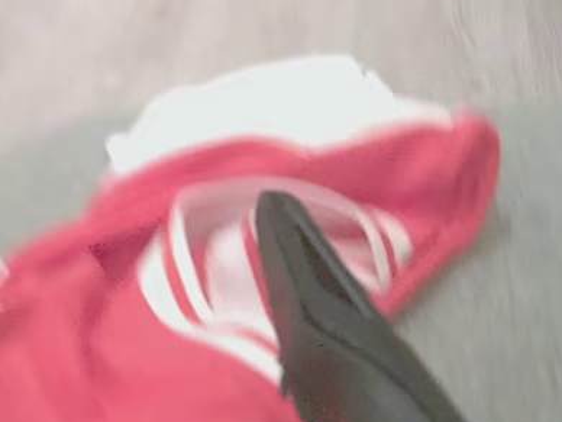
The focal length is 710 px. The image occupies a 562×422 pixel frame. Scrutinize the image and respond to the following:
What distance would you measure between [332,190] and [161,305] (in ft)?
0.221

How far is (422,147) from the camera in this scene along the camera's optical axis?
23.1cm

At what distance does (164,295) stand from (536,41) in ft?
2.505

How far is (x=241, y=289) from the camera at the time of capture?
20.3 cm

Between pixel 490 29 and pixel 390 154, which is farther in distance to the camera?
pixel 490 29

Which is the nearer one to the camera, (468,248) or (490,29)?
(468,248)

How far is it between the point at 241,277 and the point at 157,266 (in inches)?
0.97

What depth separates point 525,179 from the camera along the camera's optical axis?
249mm

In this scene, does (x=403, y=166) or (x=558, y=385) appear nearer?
(x=558, y=385)

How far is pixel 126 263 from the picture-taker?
20.1 cm

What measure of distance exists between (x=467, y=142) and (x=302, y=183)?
0.051 meters

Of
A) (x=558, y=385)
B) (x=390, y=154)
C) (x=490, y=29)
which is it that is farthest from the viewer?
(x=490, y=29)

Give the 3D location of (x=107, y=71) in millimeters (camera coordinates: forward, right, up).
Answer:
(884, -219, 179)

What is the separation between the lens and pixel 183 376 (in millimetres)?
161

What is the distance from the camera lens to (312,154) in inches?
8.85

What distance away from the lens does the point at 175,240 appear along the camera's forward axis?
200 mm

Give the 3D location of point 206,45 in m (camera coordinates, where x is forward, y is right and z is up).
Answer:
(0.898, -0.093, 0.211)

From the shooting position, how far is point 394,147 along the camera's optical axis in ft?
0.755

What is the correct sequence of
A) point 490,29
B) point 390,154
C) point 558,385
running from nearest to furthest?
1. point 558,385
2. point 390,154
3. point 490,29

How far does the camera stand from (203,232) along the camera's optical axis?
0.209m

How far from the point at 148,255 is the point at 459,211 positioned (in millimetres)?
96

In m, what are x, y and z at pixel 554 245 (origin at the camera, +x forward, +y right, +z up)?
(0.230, 0.078, -0.010)

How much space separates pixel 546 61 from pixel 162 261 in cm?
72.9
